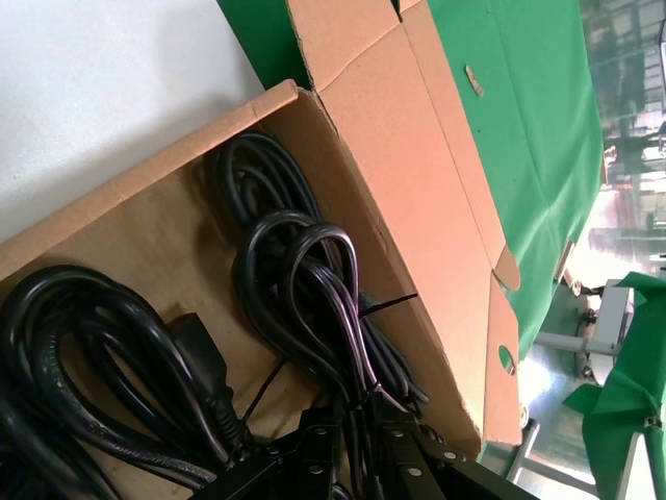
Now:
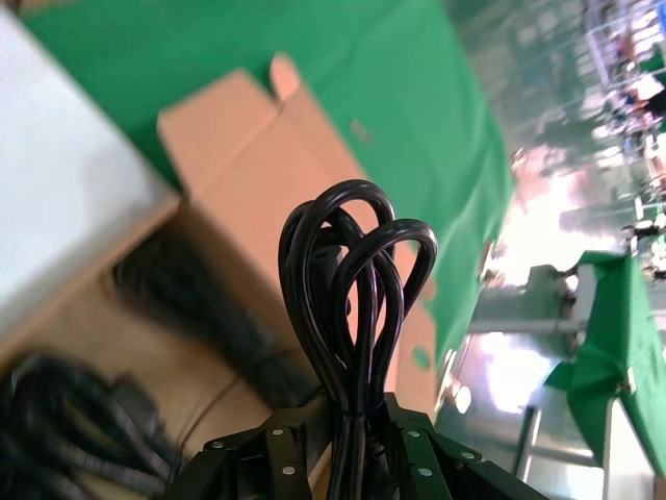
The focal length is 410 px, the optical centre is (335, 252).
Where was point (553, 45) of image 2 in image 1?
[621, 51]
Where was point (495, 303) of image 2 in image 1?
hidden
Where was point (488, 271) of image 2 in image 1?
[565, 275]
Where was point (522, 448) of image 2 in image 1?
[515, 458]
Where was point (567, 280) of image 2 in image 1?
[589, 299]
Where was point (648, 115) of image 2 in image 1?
out of view
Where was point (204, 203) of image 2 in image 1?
[324, 104]
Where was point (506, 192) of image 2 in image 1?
[594, 191]
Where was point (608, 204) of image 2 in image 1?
[642, 229]
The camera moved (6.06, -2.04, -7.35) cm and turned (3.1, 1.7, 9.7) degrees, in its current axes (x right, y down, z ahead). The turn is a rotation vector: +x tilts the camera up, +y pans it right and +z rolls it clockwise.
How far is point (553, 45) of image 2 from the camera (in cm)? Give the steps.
Same point in image 1: (621, 51)
Lens distortion: small
With the camera's turn undone = (621, 51) rotated by (-3.1, -1.7, -9.7) degrees = (562, 39)
Shift in x = 562 - 553 = 9 px, too small to triangulate
Estimated depth ≈ 397.1 cm
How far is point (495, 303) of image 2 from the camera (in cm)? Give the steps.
Same point in image 1: hidden, so can't triangulate
Estimated depth ≈ 243.3 cm
